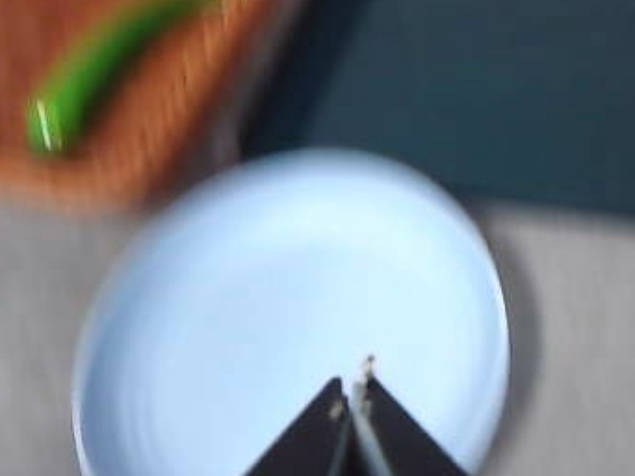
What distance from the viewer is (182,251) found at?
0.422 metres

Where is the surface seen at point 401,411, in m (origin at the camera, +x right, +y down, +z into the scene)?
(0.012, 0.024, 0.116)

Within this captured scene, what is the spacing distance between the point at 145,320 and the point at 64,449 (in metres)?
0.070

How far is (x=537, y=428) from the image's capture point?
0.336m

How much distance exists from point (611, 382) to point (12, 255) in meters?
0.326

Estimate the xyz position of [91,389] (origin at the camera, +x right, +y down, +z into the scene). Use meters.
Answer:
(-0.104, 0.070, 0.394)

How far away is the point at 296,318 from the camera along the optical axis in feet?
1.308

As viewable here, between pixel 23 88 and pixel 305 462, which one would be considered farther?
pixel 23 88

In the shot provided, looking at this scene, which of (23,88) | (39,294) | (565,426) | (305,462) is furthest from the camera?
(23,88)

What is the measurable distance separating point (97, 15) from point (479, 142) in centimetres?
27.8

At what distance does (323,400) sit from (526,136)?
30.7cm

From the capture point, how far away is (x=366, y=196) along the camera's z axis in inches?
15.81

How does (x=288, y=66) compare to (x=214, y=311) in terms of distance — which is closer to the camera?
(x=214, y=311)

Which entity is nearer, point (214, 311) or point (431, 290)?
point (431, 290)

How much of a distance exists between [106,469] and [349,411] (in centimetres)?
29.1

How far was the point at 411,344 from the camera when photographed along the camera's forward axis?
0.371 m

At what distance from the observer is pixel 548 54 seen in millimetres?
421

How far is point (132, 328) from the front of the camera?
41.5 cm

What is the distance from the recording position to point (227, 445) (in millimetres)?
377

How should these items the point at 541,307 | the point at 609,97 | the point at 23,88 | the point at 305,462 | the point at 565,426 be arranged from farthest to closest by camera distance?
the point at 23,88
the point at 609,97
the point at 541,307
the point at 565,426
the point at 305,462

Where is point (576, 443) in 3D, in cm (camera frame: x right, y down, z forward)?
(10.2, 8.1, 32.8)

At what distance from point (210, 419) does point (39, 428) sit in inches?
3.53

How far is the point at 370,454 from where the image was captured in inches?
4.09
